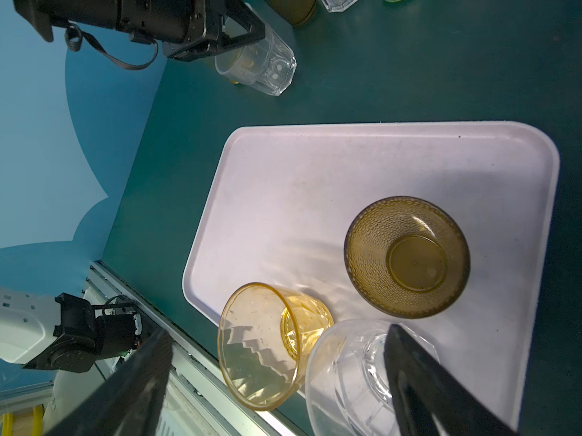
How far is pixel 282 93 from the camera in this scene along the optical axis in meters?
0.376

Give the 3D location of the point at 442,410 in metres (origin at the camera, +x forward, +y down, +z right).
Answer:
(0.072, 0.047, 0.039)

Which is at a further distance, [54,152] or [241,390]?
[54,152]

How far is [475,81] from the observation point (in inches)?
9.45

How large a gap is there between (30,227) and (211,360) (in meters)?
0.540

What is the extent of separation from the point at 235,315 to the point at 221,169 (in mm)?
250

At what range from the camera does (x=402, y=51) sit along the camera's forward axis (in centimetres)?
28.5

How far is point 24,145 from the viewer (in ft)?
1.592

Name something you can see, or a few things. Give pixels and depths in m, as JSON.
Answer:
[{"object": "tray", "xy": [337, 180], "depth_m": 0.293}]

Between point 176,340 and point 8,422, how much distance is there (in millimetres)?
537

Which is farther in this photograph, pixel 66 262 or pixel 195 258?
pixel 66 262

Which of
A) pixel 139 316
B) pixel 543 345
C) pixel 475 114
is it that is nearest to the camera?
pixel 543 345

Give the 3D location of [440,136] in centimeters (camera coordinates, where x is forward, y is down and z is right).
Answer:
(24.5, -7.5, 14.4)

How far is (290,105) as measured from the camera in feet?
1.184

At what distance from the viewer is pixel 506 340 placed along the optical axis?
19.7cm

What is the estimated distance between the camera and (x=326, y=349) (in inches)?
7.07

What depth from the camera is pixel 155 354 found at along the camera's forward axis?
85mm

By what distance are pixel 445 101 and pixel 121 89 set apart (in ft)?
2.397
